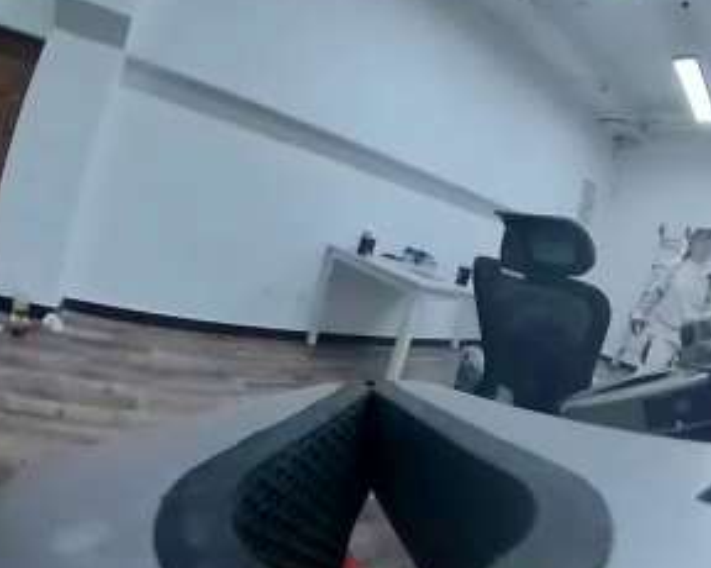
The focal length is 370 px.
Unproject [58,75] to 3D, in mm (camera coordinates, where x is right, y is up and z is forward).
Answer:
(-1495, 950, 1369)

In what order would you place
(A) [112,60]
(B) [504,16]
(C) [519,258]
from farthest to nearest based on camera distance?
(B) [504,16], (A) [112,60], (C) [519,258]

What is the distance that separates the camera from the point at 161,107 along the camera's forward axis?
1.823m

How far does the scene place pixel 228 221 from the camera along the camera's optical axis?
224.3 cm

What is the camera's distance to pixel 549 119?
3.420 metres

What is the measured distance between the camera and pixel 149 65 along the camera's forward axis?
1.635 meters

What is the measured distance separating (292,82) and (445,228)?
1819 mm

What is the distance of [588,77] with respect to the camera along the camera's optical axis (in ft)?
9.974

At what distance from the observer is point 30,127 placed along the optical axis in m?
1.385

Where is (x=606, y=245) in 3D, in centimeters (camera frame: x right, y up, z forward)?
(339.2, 39.8, 449.5)

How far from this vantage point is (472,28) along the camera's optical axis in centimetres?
258.1

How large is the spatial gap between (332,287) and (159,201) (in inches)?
52.76

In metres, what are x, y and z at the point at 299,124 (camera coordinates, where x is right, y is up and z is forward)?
(-0.364, 1.010, 2.223)

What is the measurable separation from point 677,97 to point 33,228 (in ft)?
19.081

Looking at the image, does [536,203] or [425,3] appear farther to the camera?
[536,203]

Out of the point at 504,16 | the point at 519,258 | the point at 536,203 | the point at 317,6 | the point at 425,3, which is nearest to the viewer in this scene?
the point at 519,258

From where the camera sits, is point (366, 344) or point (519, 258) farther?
point (366, 344)

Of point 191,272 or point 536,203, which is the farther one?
point 536,203

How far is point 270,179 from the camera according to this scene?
229.4 cm

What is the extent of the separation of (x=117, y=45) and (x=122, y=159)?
0.619 meters

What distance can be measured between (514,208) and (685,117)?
8.736 feet

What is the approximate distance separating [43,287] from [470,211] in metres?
3.236

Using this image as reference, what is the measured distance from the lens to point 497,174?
3.206m
